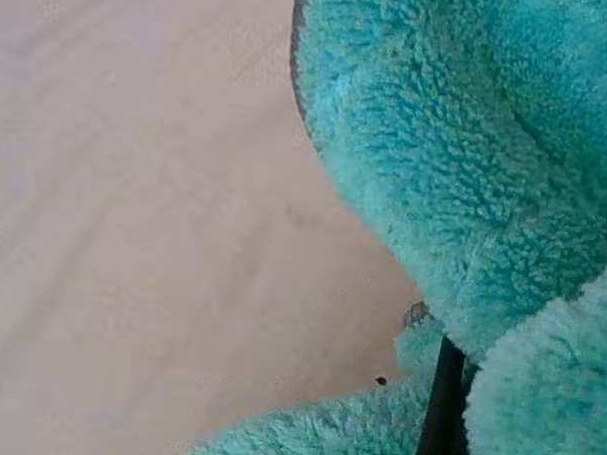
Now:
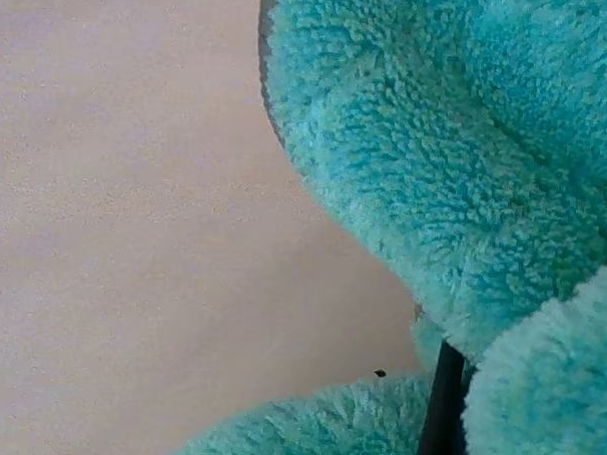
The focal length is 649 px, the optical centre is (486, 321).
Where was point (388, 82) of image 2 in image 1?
moved
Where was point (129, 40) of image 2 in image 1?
out of view
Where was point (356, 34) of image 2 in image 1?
moved
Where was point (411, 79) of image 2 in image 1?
moved
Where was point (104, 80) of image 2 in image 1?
out of view
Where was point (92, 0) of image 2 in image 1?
out of view
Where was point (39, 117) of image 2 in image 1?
out of view
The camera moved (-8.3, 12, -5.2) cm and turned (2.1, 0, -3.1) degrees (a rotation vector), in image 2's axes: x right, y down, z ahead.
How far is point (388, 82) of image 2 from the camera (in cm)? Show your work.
Match in image 1: it moved, so can't triangulate
Depth ≈ 9.0 cm
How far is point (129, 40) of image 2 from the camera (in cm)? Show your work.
Match in image 1: out of view, so can't triangulate
Depth ≈ 15.1 cm
